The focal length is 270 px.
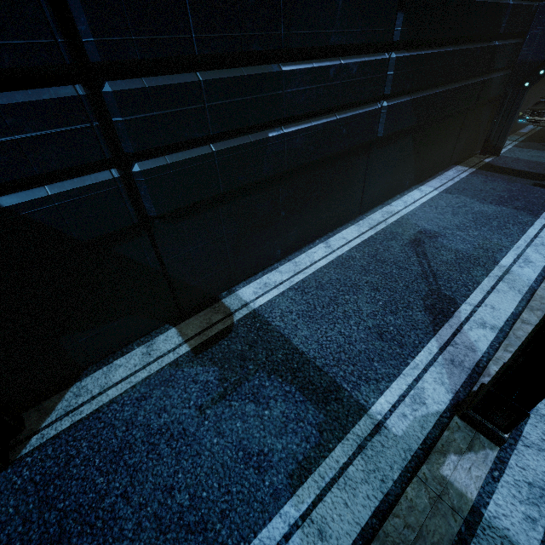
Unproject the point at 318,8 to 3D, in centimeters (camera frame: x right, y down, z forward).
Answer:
(73, -421, 434)

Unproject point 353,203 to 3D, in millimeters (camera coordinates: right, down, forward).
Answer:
(2378, -2030, 7969)

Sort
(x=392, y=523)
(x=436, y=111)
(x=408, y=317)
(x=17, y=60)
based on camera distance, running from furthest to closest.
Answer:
(x=436, y=111) > (x=408, y=317) > (x=392, y=523) > (x=17, y=60)

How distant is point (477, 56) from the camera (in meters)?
8.30

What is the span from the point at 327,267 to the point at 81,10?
5713mm

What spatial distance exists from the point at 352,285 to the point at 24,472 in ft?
20.3

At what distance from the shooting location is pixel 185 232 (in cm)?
487

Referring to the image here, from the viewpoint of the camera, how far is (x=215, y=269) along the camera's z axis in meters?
5.72

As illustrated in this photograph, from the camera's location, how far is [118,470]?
11.9 feet

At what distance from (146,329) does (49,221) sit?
8.53 feet

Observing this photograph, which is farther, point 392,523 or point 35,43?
point 392,523

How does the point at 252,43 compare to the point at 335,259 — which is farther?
the point at 335,259

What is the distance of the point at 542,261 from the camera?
6.44m

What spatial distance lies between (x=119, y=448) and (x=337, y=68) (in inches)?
286

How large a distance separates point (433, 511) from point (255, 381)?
269 centimetres

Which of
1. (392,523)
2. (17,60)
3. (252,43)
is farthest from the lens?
(252,43)

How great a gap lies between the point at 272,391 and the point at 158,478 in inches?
72.5

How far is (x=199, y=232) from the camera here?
506 centimetres

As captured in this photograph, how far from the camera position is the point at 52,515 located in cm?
329

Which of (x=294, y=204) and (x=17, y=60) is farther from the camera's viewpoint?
(x=294, y=204)

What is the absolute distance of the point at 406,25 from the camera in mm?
5773

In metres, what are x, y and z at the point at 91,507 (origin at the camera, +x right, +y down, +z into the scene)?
(-2.21, 2.87, 3.33)

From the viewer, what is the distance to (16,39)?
2.57 m
